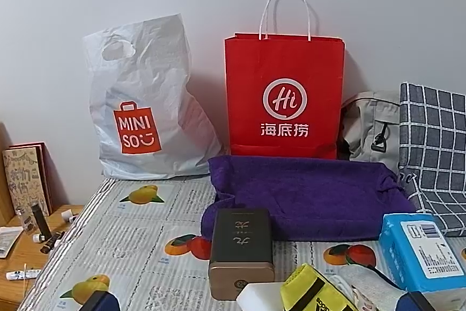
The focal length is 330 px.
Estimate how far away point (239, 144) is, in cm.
68.3
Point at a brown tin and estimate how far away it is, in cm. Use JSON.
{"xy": [242, 259], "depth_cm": 39.8}
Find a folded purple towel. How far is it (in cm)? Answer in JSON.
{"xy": [295, 196], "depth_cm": 61.1}
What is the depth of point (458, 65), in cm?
67.1
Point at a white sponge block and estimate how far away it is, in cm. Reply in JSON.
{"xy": [260, 304], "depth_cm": 34.1}
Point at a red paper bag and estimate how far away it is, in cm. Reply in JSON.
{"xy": [283, 94], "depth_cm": 61.4}
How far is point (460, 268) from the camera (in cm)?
38.3
